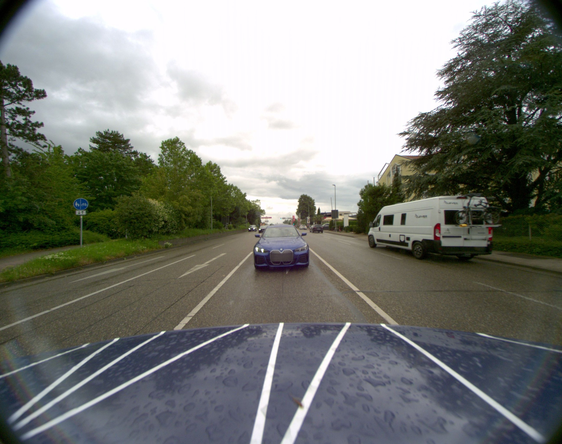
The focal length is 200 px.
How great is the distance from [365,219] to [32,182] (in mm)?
30181

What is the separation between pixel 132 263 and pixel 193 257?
2.76 meters

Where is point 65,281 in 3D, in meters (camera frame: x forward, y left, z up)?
(7.00, 7.67, -2.04)

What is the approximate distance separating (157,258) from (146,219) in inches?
184

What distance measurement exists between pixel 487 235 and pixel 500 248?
0.59m

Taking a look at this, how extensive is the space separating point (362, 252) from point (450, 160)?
8004 mm

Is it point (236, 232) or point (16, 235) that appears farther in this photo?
point (236, 232)

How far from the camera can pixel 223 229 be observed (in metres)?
30.6

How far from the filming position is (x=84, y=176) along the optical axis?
102 ft

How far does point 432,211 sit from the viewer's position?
729 cm

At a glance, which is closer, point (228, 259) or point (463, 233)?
point (463, 233)

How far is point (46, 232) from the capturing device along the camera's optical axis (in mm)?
14837

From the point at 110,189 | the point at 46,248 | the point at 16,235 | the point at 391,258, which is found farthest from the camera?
the point at 110,189

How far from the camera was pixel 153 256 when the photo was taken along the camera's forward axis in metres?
11.7

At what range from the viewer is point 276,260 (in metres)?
6.25

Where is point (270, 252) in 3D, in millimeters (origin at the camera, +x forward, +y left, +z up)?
(6084, 356, -865)

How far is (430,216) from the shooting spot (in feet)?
24.1

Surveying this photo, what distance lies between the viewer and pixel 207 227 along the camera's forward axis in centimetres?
2586

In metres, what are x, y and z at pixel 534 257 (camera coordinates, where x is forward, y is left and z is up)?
(7.95, -10.15, -1.35)

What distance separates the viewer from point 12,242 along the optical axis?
41.8 ft

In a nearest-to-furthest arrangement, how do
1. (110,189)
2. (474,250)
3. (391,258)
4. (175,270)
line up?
(474,250) → (175,270) → (391,258) → (110,189)

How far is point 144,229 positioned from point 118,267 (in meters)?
5.71

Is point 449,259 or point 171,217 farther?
point 171,217
